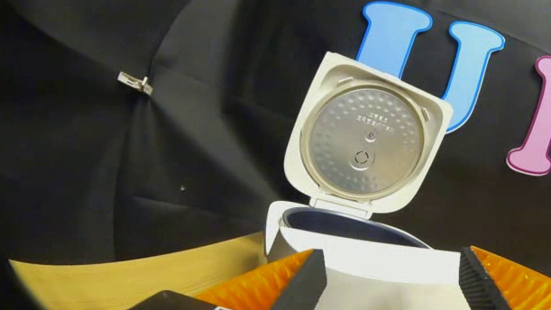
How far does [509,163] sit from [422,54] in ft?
1.126

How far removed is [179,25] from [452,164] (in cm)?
78.5

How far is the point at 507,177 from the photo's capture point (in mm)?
469

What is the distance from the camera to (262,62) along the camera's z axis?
27.93 inches

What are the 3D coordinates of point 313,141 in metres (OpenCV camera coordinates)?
(0.058, -0.023, 0.438)

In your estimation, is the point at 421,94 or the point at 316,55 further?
the point at 316,55

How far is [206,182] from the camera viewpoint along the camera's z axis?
0.770m

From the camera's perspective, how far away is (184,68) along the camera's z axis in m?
0.712

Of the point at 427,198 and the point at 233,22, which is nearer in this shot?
the point at 427,198

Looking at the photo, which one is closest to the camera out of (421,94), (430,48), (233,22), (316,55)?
(421,94)

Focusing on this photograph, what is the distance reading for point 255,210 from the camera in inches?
31.02

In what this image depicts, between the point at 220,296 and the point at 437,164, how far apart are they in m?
0.574

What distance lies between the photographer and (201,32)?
0.710m

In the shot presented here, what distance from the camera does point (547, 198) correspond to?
16.70 inches

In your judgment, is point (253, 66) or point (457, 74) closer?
point (457, 74)

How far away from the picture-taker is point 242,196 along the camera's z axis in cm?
78.0

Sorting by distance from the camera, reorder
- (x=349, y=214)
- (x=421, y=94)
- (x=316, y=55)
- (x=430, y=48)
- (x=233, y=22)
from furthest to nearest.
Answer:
1. (x=233, y=22)
2. (x=316, y=55)
3. (x=430, y=48)
4. (x=349, y=214)
5. (x=421, y=94)

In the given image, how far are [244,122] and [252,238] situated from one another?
0.332m

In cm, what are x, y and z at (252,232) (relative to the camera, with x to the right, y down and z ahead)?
(-7.9, 24.6, 80.9)

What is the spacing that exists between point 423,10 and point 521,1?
0.850 feet

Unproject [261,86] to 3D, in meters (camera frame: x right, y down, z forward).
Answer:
(-0.041, -0.192, 0.713)

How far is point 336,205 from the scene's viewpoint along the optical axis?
45.5cm

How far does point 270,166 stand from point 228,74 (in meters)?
0.290
